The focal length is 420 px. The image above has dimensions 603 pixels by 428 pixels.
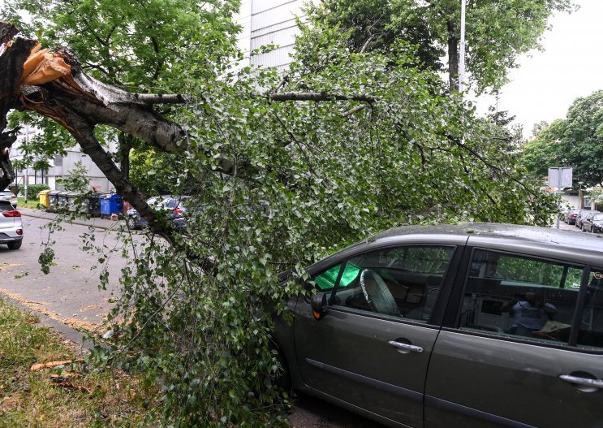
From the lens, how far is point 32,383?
3.52m

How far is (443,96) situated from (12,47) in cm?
423

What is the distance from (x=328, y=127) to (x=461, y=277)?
2.33 metres

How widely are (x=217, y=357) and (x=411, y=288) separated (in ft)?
4.46

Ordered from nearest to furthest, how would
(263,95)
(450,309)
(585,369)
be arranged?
(585,369) → (450,309) → (263,95)

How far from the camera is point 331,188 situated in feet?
11.2

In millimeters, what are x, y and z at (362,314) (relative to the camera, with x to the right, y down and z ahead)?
(438, 723, 3043)

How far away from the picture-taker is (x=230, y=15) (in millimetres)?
9730

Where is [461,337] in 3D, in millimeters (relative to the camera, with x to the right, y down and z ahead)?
(965, 744, 2550)

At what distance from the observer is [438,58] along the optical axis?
18.9 meters

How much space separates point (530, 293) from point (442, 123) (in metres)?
2.41

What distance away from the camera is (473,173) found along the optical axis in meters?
4.44

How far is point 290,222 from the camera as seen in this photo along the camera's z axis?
3.03 m

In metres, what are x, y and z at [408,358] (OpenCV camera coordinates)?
(0.69, 0.93, 2.72)

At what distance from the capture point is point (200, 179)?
124 inches

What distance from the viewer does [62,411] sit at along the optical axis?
3.15 m

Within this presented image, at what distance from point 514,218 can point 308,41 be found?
10.9ft

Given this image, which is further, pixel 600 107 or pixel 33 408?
pixel 600 107

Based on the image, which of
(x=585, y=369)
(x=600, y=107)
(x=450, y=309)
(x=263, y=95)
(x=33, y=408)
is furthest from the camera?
(x=600, y=107)

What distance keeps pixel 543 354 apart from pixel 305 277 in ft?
4.69

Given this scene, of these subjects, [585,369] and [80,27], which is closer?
[585,369]

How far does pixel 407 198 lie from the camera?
15.0ft

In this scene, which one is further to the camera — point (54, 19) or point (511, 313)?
point (54, 19)
